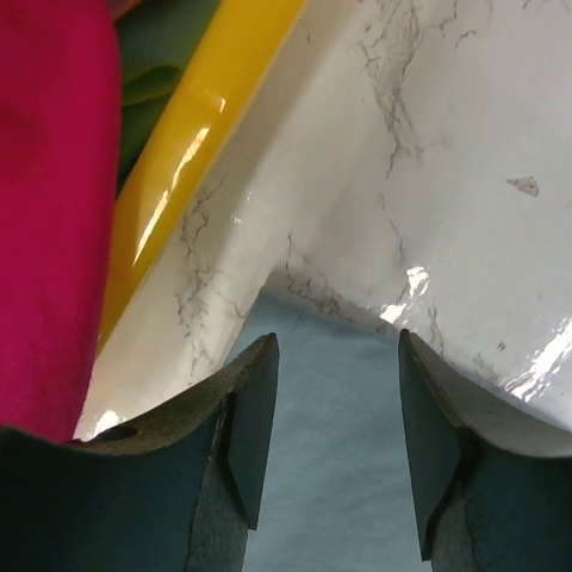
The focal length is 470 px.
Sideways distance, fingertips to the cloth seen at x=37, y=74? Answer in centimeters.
4.8 to the left

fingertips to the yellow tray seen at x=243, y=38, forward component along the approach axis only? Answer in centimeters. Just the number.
0.7

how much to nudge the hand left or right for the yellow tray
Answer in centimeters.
1.6 to the left

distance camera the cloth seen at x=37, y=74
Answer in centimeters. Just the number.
7.5

